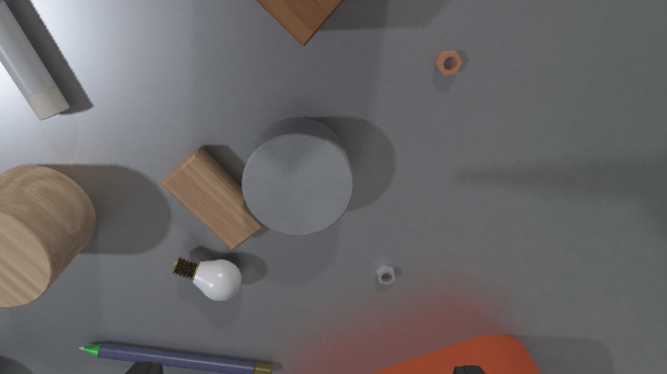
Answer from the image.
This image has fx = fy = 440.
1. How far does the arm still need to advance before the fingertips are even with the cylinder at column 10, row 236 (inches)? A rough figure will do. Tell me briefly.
3 in.
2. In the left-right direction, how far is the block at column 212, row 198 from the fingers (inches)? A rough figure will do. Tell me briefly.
Approximately 2 in to the left.
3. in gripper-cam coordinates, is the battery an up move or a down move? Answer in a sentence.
Move up in the image.
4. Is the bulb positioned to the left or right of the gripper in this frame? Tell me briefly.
From what I can see, left.
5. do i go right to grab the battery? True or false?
false
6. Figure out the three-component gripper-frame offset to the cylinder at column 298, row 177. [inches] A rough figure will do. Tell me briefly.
0 in to the left, 0 in up and 4 in forward.
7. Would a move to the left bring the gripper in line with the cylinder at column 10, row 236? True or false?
true
